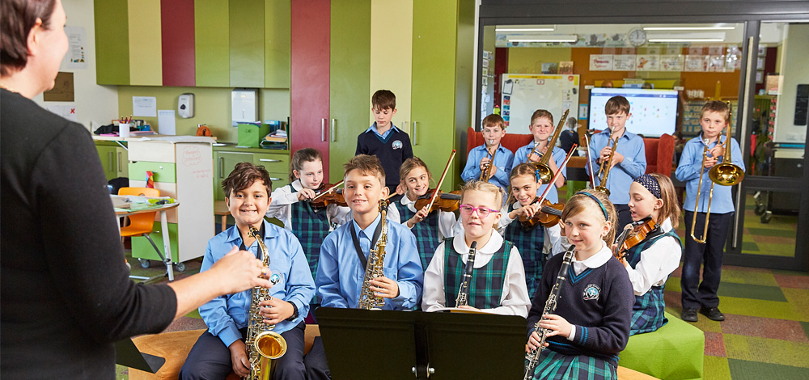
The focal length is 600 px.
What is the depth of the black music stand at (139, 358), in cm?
174.9
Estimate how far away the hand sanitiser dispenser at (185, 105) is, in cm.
694.1
